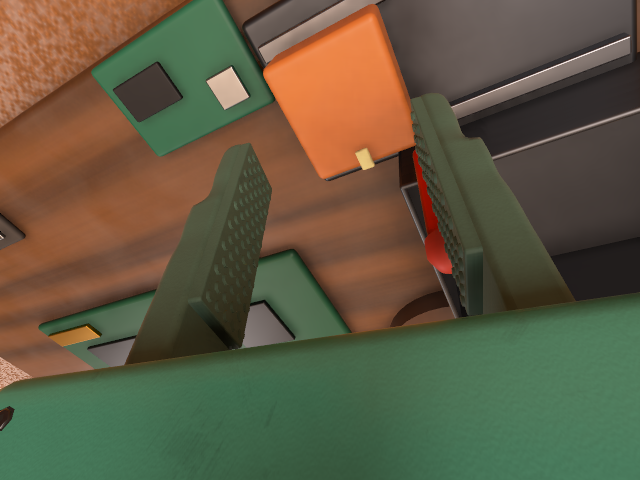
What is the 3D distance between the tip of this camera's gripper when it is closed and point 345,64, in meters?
0.030

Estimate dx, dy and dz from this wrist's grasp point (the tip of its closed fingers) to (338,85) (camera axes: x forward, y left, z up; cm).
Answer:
(1.0, -0.2, 2.3)

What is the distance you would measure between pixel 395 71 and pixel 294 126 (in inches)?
1.87

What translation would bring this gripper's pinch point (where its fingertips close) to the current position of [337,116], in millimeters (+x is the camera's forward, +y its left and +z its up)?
(18, -2, 14)

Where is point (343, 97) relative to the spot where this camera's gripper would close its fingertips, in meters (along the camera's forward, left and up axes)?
(0.013, -0.004, 0.020)

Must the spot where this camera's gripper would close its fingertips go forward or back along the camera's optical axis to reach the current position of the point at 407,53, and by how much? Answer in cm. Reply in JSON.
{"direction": "forward", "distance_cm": 2.6}

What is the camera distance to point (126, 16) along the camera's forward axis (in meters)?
0.193

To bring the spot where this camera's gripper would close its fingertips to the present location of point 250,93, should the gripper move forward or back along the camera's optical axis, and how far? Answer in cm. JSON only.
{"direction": "forward", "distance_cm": 5.0}

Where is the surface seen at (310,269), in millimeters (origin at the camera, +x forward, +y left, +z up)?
(275, 7, -22)

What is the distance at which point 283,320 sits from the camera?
306 millimetres

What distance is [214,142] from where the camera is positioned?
0.219 metres

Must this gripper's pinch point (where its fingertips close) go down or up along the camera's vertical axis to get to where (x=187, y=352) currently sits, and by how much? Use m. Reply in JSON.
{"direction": "down", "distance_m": 0.063}

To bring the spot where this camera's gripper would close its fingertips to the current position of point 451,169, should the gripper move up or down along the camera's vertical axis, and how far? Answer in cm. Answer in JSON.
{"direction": "down", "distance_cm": 2.2}

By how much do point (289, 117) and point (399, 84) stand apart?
48mm

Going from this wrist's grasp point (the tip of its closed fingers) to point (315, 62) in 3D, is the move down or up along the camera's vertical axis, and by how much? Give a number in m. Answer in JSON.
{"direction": "up", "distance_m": 0.031}

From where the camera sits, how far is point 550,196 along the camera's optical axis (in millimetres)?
207

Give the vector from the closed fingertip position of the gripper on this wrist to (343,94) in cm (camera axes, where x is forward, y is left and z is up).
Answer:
(1.2, -0.4, 2.1)

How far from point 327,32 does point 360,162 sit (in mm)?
54

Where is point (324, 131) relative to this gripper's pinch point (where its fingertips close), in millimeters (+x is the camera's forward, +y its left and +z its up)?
(24, 3, 9)

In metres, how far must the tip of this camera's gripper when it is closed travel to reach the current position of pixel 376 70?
0.032
